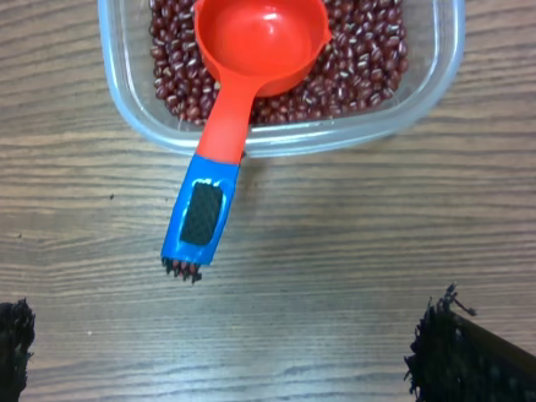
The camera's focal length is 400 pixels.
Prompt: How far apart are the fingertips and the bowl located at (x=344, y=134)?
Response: The gap is 112 millimetres.

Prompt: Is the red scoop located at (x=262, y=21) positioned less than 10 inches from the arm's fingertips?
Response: yes

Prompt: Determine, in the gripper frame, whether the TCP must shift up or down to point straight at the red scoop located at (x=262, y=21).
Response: Move up.

